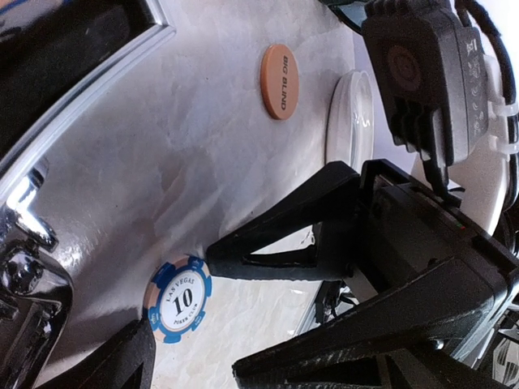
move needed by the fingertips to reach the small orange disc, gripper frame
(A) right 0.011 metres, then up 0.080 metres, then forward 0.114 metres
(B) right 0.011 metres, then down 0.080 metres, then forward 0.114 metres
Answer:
A
